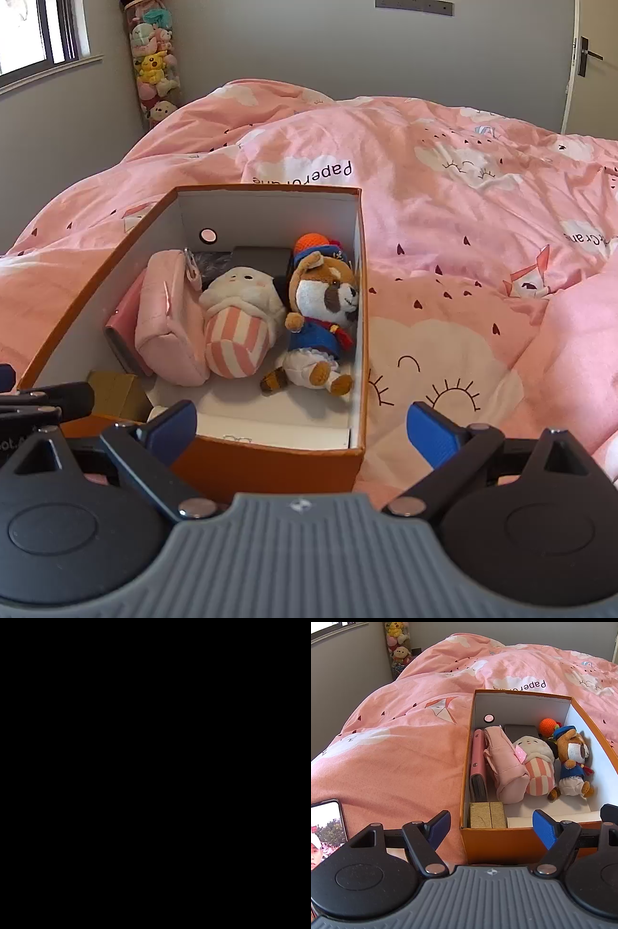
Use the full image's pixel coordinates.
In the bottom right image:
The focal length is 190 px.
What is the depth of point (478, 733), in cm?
30.7
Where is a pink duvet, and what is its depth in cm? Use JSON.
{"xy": [394, 761], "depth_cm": 24.8}
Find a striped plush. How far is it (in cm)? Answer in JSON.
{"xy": [538, 766], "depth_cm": 28.4}
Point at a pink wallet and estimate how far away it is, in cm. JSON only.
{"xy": [477, 761], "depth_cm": 26.2}
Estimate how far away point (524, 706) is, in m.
0.385
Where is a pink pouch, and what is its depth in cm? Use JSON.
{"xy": [506, 766], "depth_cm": 24.5}
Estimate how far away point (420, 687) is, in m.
0.489
